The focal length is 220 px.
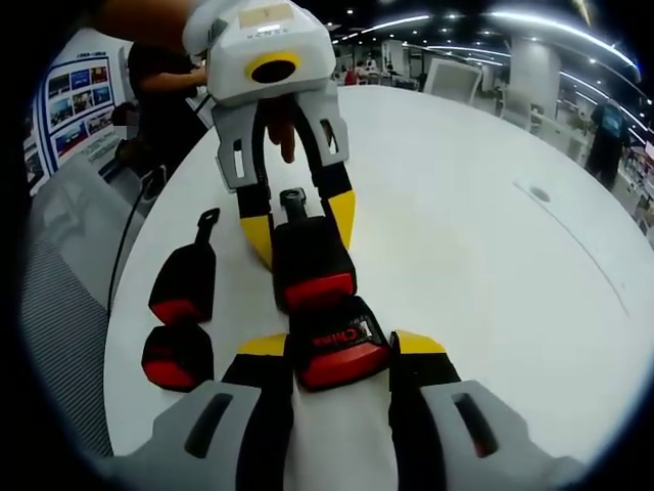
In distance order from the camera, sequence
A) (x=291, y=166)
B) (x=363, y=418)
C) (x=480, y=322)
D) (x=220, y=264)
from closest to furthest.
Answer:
(x=363, y=418), (x=480, y=322), (x=220, y=264), (x=291, y=166)

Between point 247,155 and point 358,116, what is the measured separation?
50.9 centimetres

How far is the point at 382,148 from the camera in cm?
33.7

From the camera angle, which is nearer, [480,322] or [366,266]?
[480,322]

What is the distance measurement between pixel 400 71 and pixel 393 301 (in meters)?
6.421

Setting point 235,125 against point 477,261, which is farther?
point 477,261

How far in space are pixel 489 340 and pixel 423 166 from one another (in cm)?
25.0

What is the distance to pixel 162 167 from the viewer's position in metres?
0.847

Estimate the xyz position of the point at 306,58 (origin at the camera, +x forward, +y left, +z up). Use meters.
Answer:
(0.098, 0.018, 0.113)

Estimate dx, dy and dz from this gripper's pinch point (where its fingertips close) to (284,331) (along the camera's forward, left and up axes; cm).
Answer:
(1.1, 3.8, 0.0)

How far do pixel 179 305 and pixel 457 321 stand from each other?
197 millimetres

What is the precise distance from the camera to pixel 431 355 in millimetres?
78

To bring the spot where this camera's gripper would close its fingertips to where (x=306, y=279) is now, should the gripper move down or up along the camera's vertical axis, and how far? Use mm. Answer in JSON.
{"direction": "up", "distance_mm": 39}

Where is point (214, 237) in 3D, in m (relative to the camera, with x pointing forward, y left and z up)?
(0.216, 0.135, 0.004)

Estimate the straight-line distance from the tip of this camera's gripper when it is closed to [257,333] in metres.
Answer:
0.060

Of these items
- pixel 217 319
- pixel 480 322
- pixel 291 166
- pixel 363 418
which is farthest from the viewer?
pixel 291 166

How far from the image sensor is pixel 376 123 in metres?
0.461

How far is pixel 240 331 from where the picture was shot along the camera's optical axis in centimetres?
13.8

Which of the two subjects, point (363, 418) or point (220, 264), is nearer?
point (363, 418)

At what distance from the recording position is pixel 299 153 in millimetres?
348

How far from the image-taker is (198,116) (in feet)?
2.306

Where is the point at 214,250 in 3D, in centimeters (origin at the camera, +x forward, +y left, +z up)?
(20.2, 12.7, -0.9)

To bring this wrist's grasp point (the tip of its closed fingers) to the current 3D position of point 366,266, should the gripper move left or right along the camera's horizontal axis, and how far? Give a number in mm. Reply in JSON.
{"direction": "right", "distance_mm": 21}

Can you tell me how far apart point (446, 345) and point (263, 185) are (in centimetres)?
16.8

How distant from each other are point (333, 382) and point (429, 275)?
0.349 feet

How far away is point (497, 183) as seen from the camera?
243 mm

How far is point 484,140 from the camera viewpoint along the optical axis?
379 millimetres
